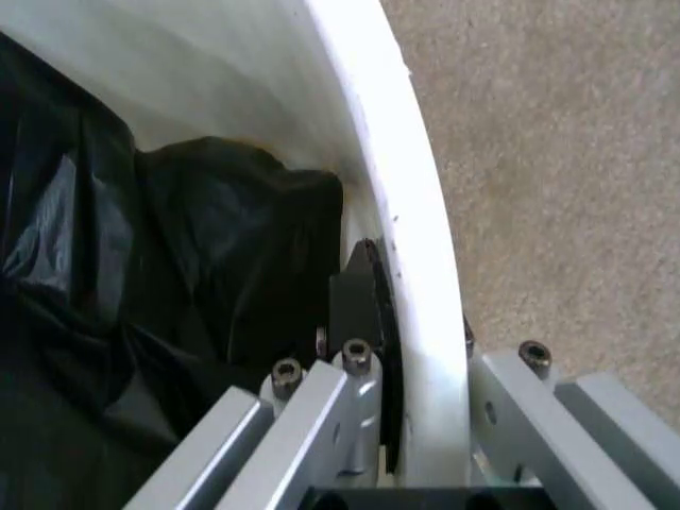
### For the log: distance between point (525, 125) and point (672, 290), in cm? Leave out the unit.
15.7

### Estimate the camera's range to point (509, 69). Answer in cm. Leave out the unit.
30.6

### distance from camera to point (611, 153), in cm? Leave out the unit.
29.0

